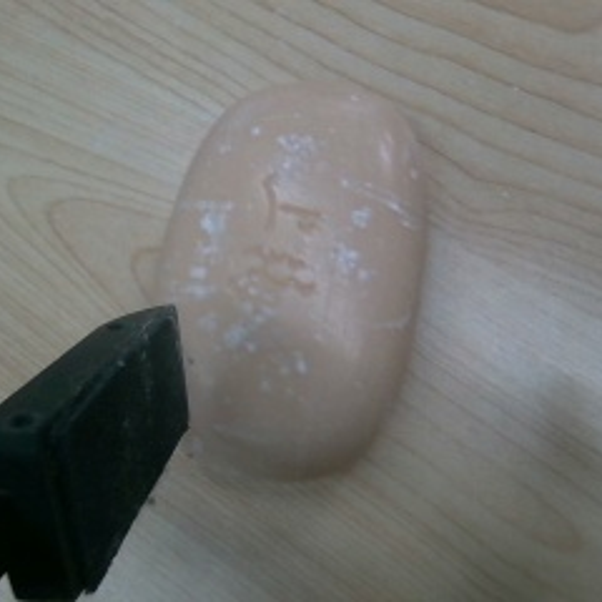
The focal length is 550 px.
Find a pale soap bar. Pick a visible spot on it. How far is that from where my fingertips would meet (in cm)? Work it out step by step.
Where the fingertips would meet: pixel (423, 332), depth ~ 11.2 cm
Pale soap bar: pixel (294, 257), depth ~ 10.8 cm
Forward = object depth - fingertip depth = 10.8 - 11.2 = -0.4 cm
Right of the fingertips ~ -2.6 cm
Down from the fingertips ~ -1.5 cm
Straight-line distance = sqrt(forward**2 + right**2 + down**2) = sqrt((-0.4)**2 + (-2.6)**2 + (-1.5)**2) = 3.0 cm
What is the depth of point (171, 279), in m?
0.11
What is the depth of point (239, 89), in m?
0.15
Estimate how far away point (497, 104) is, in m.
0.15
